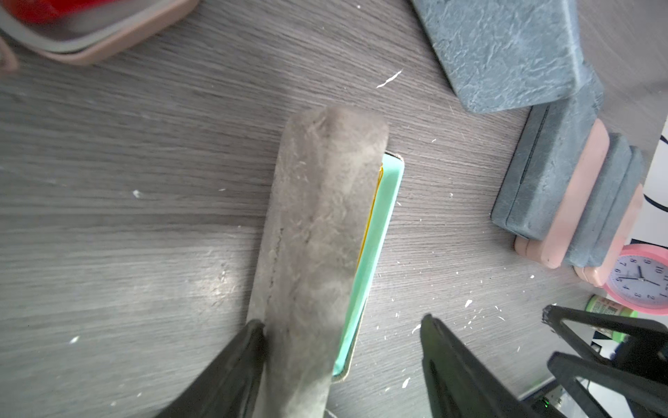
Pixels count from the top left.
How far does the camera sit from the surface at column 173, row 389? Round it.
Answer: About 0.14 m.
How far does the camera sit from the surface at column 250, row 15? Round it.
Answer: About 0.12 m.
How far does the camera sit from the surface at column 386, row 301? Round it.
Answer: About 0.20 m.
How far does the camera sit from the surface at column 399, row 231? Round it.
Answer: About 0.19 m.
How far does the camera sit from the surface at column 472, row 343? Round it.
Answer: About 0.29 m.
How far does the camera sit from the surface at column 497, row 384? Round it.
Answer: About 0.07 m.
